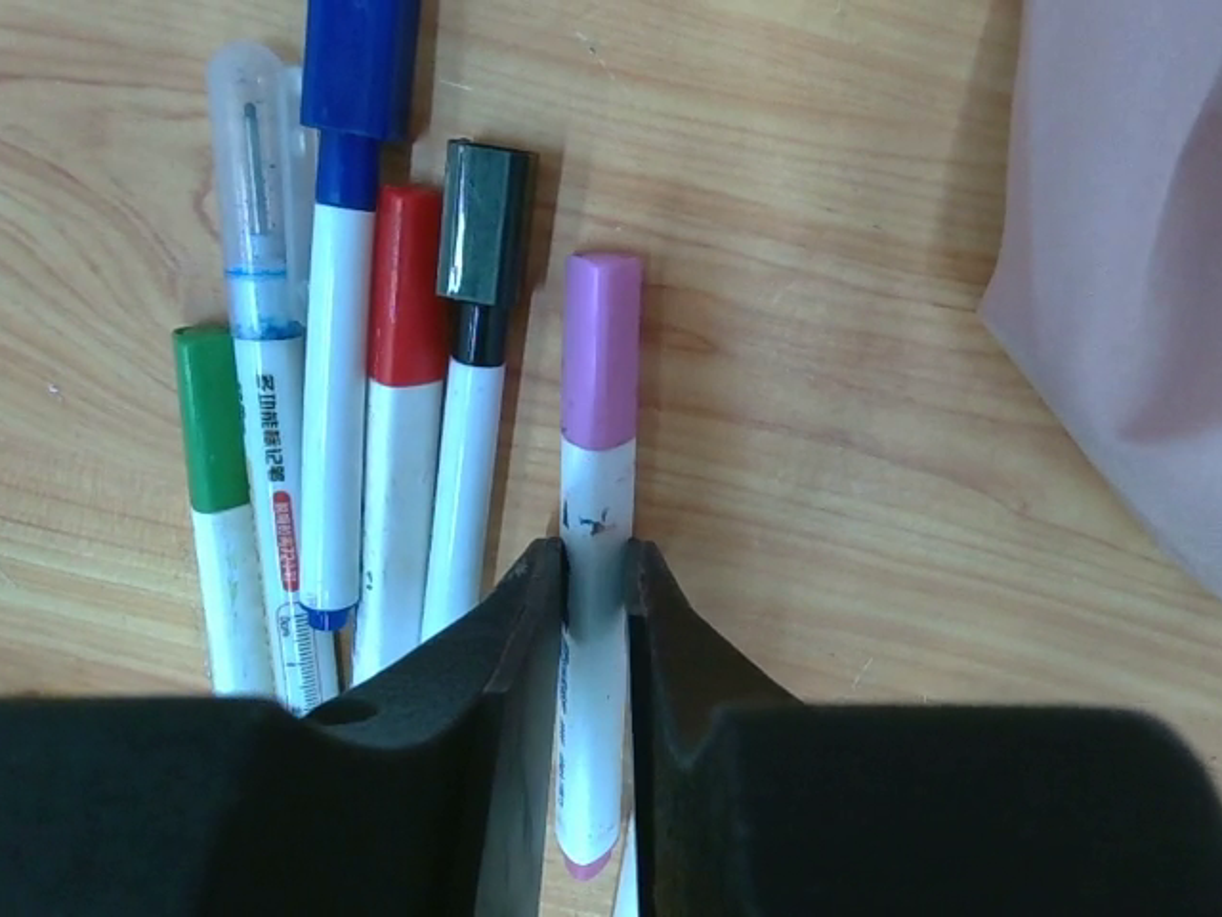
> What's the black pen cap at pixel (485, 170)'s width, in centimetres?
1.2 centimetres
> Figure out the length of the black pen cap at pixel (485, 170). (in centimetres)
2.3 centimetres
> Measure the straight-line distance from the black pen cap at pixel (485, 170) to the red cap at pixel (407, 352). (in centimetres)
3.1 centimetres
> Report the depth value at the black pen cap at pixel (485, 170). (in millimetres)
120 millimetres
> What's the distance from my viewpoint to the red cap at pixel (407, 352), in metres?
0.130 metres
